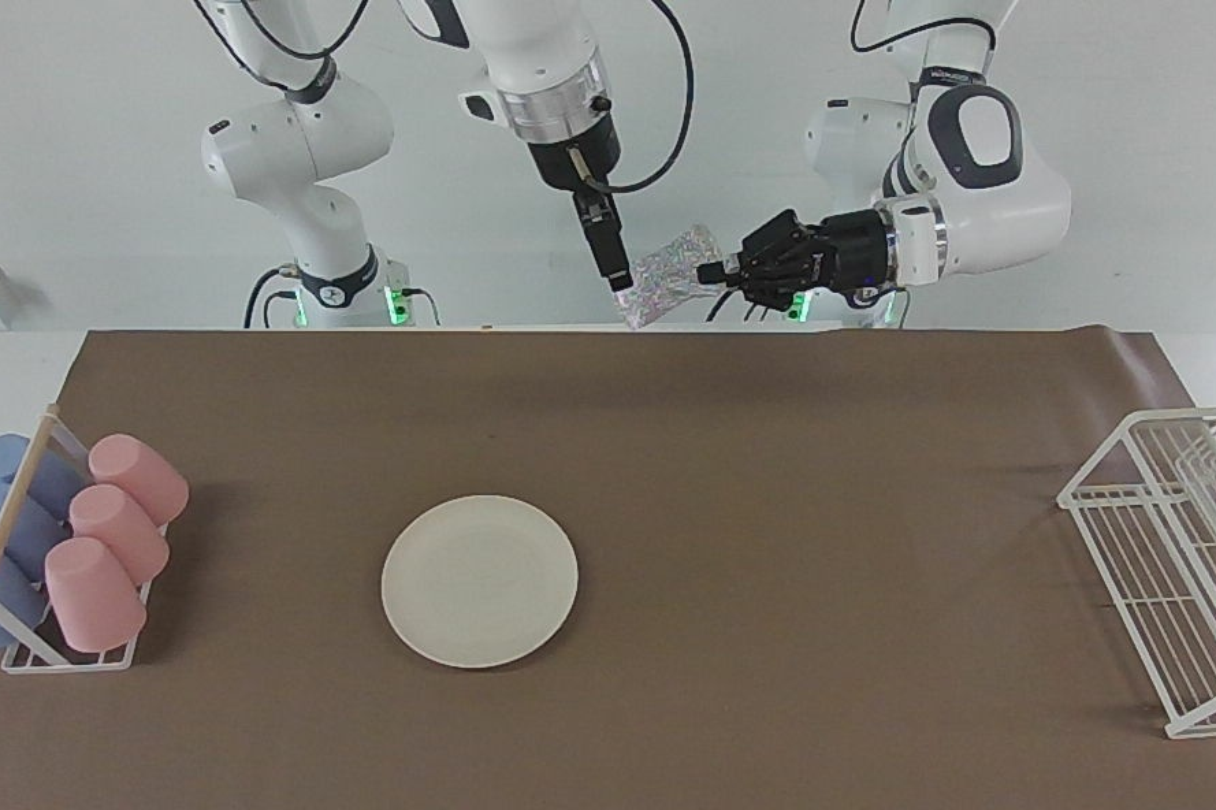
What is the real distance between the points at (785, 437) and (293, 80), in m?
0.774
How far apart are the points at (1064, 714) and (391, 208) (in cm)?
153.8
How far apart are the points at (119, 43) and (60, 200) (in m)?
0.409
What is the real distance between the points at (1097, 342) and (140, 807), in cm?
137.6
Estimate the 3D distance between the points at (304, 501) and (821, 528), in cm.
65.2
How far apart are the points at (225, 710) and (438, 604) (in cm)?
25.0
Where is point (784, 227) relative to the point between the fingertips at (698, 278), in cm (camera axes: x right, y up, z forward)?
7.3, 3.2, -5.8
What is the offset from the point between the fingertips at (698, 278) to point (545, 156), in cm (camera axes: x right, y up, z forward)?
-14.3, 6.3, -14.5
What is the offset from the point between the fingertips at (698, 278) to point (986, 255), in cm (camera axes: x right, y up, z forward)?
27.2, 1.3, -3.5
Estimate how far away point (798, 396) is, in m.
1.183
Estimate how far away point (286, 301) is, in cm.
137.1
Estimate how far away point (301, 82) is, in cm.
104.3
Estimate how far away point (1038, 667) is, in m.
0.948
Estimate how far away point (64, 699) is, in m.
0.904
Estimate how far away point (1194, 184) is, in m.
1.818
